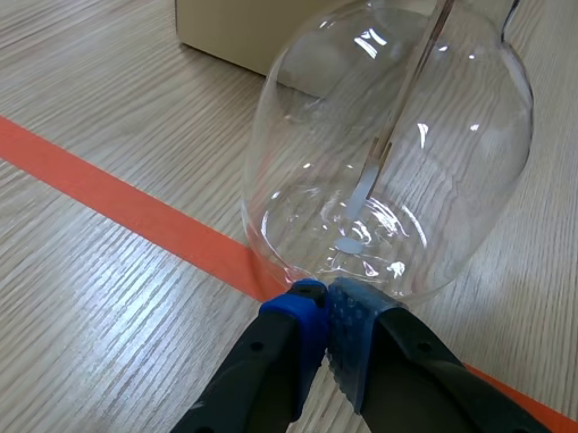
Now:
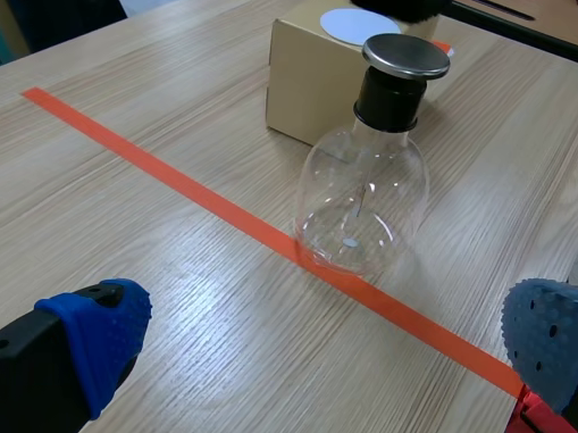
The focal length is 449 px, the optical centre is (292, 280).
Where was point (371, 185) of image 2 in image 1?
[422, 128]
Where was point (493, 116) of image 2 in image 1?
[514, 35]
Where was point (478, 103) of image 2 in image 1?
[490, 18]
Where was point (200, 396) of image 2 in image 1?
out of view
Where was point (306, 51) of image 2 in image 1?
out of view
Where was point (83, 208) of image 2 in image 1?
out of view
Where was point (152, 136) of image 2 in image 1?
out of view
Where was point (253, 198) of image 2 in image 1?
[162, 168]
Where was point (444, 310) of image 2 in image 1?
[534, 365]
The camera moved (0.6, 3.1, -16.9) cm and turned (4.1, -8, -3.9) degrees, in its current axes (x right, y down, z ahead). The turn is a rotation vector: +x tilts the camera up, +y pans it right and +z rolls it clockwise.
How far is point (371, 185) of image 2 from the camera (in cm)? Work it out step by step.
In image 1: (422, 128)
Lens distortion: small
With the camera's turn undone = (422, 128) rotated by (-4.1, 8, 3.9) degrees = (499, 168)
Parallax in x = 499 - 371 = 128 px
Pixels from centre = 499 - 292 = 207 px
Depth = (focal length * move right - pixels from centre * move ahead) / parallax = (449 * 0.6 - 207 * (-16.9)) / 128 = (269.4 - (-3498.3)) / 128 = 3767.7 / 128 = 29.4 cm
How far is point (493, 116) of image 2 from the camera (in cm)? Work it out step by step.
In image 1: (514, 35)
Lens distortion: small
With the camera's turn undone = (514, 35) rotated by (-4.1, 8, 3.9) degrees = (605, 75)
Parallax in x = 605 - 493 = 112 px
Pixels from centre = 605 - 292 = 313 px
Depth = (focal length * move right - pixels from centre * move ahead) / parallax = (449 * 0.6 - 313 * (-16.9)) / 112 = (269.4 - (-5289.7)) / 112 = 5559.1 / 112 = 49.6 cm
